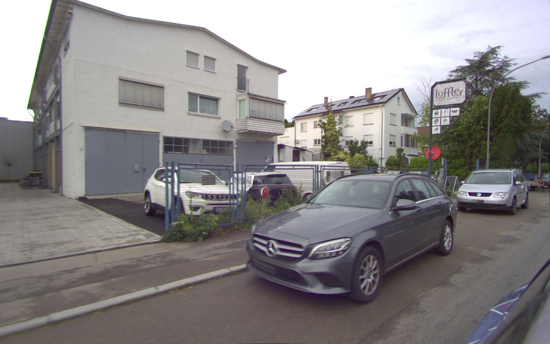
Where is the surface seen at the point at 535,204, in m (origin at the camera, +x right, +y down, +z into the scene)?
(11.83, 1.54, 12.73)

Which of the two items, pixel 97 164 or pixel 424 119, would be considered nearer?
pixel 97 164

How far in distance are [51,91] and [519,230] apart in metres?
28.9

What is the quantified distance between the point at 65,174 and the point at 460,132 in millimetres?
31884

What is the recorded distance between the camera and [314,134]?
45.1 metres

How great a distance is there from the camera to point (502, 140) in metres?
23.7

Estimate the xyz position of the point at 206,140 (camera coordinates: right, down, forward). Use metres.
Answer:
(-5.40, -2.26, 23.58)

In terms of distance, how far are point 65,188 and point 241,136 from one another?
11557 millimetres

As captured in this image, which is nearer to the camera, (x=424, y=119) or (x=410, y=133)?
(x=424, y=119)

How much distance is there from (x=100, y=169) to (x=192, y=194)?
34.6 ft

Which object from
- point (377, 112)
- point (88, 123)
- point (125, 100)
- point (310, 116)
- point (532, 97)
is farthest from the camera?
point (310, 116)

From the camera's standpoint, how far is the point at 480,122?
25177 millimetres

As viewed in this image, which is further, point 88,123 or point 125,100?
point 125,100

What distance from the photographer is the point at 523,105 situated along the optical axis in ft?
76.7

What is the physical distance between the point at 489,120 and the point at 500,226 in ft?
69.5

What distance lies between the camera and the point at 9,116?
1578 inches

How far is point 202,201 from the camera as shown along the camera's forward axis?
693 centimetres

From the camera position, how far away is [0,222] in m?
7.76

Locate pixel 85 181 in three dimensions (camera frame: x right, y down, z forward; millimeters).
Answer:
(-9536, 609, 14592)

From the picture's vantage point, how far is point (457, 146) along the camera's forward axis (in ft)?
86.7

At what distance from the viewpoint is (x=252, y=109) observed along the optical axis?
66.1 feet

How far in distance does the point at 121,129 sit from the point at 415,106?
40.5 m

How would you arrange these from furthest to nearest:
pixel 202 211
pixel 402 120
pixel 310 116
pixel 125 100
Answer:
pixel 310 116 > pixel 402 120 > pixel 125 100 > pixel 202 211
